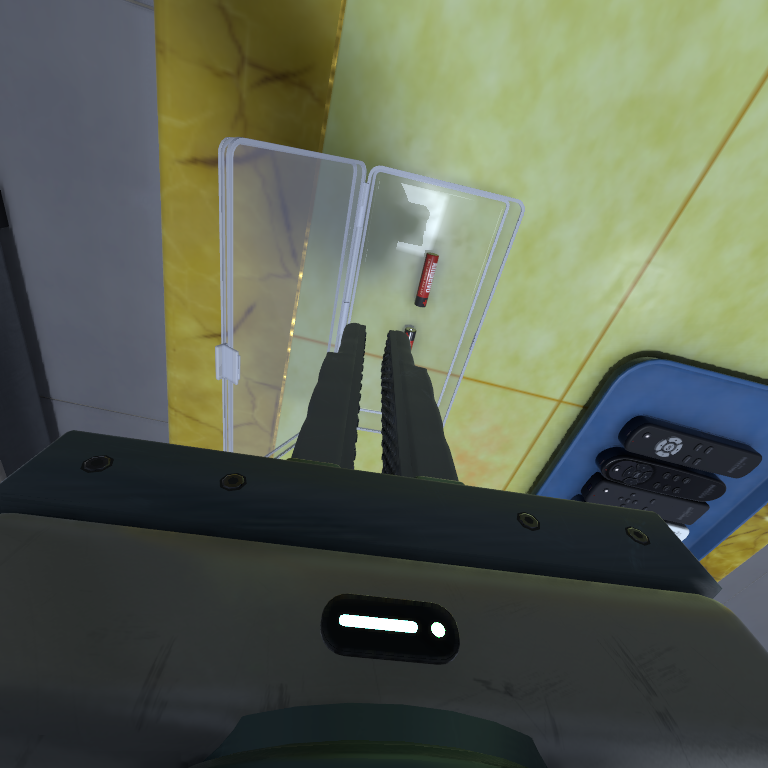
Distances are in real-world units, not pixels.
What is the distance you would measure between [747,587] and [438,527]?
6.463 feet

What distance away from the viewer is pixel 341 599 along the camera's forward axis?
5.3cm

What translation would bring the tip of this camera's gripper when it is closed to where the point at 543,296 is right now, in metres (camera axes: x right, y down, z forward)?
(0.144, -0.056, 0.117)

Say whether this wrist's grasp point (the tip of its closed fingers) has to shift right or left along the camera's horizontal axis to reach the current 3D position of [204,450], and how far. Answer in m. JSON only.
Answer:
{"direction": "left", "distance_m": 0.031}

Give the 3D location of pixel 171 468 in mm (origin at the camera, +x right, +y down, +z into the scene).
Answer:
(-40, 16, 70)

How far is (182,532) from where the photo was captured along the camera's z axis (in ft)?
0.201

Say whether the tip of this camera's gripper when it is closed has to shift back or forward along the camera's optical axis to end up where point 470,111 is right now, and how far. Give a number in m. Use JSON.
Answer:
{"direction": "forward", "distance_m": 0.049}

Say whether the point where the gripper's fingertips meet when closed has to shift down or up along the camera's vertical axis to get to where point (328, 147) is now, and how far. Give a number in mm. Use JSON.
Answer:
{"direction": "up", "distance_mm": 149}

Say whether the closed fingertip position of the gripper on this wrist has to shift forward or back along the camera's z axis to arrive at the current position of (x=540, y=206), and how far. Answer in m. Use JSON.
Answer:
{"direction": "forward", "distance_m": 0.080}

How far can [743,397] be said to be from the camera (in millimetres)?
376

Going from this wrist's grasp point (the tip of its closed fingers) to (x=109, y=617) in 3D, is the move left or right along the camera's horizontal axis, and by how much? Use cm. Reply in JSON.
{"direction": "left", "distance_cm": 2.8}

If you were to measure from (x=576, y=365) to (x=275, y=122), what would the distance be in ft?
1.063

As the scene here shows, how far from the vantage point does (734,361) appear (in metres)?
0.358

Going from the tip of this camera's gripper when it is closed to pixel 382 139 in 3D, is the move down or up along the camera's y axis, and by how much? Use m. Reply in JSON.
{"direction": "up", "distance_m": 0.153}

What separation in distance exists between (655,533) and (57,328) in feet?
3.576

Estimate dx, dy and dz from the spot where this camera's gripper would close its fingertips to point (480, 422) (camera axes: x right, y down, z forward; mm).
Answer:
(108, 61, 189)

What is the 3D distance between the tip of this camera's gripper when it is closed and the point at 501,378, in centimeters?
20.2

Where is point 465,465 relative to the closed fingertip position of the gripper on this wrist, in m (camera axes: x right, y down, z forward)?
(0.099, 0.114, 0.222)

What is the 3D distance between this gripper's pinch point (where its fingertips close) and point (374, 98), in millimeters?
178

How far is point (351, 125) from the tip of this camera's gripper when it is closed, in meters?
0.169
